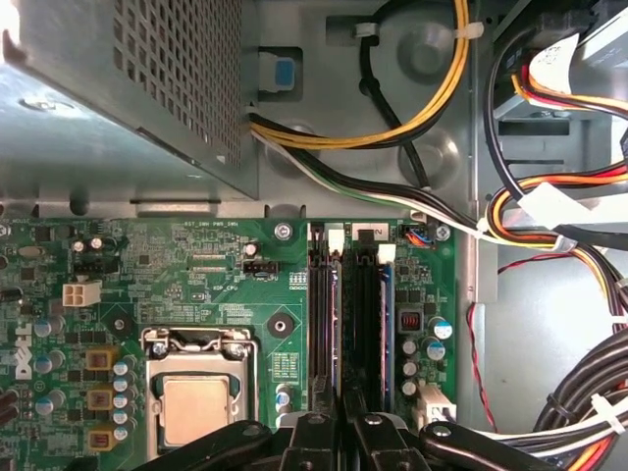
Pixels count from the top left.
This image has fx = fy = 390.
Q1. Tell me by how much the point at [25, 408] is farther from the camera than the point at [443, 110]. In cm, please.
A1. around 3.9 cm

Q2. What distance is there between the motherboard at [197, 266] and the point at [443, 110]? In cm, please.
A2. around 12.3 cm

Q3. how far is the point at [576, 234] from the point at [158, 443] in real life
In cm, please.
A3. around 18.6 cm

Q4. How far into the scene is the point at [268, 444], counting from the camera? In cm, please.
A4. around 9.2 cm

